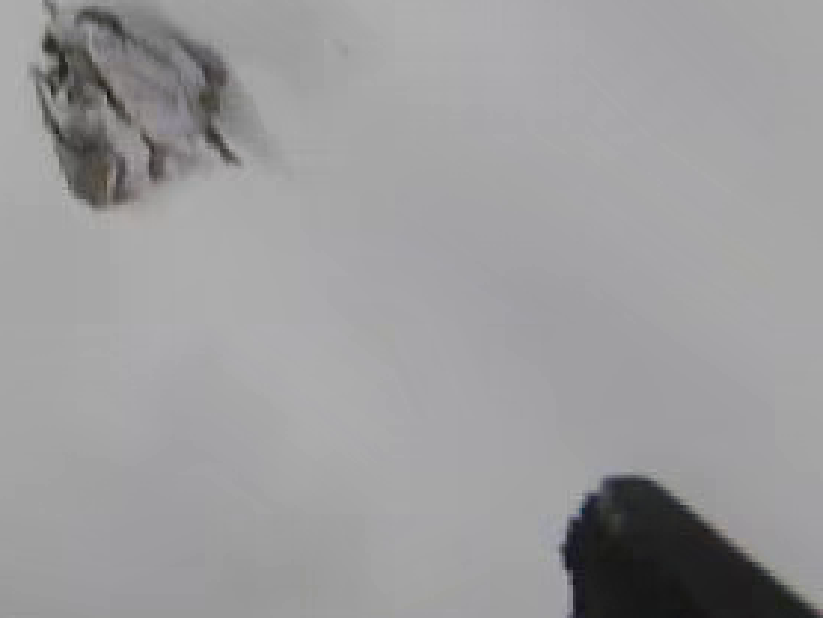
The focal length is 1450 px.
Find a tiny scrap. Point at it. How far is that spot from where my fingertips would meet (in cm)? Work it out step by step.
Where the fingertips would meet: at (197, 526), depth ≈ 12.1 cm
Tiny scrap: at (129, 90), depth ≈ 29.0 cm
Ahead = object depth − fingertip depth = 29.0 − 12.1 = 16.9 cm
Right of the fingertips ≈ -1.5 cm
Down from the fingertips ≈ -5.1 cm
Total distance = √(ahead² + right² + down²) = √(16.9² + (-1.5)² + (-5.1)²) = 17.7 cm
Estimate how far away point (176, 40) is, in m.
0.315
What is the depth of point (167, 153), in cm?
30.2
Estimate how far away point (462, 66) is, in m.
0.302
